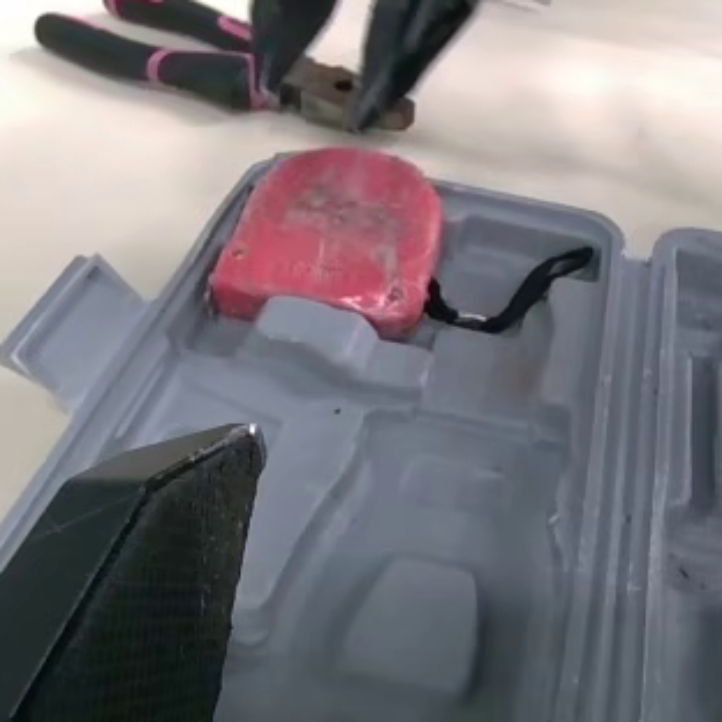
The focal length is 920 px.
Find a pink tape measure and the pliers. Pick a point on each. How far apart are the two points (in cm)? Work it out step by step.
Pink tape measure: pixel (329, 230), depth ≈ 26.1 cm
Pliers: pixel (218, 75), depth ≈ 33.3 cm
Difference across the image ≈ 8.7 cm
Depth difference = 33.3 − 26.1 = 7.2 cm
Total distance = √(difference across the image² + depth difference²) = √(8.7² + 7.2²) = 11.3 cm
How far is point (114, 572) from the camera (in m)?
0.065
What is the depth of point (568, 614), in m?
0.187
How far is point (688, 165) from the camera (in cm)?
36.3
